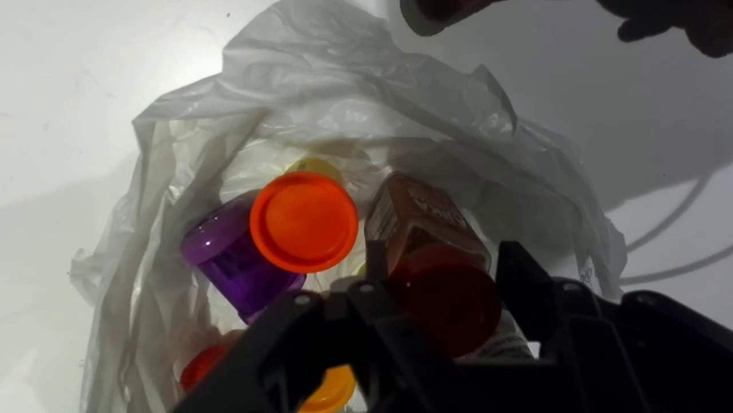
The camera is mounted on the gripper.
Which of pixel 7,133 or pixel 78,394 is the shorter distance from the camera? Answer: pixel 7,133
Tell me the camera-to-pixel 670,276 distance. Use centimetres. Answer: 28.5 cm
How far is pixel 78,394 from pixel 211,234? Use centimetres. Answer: 19.2 cm
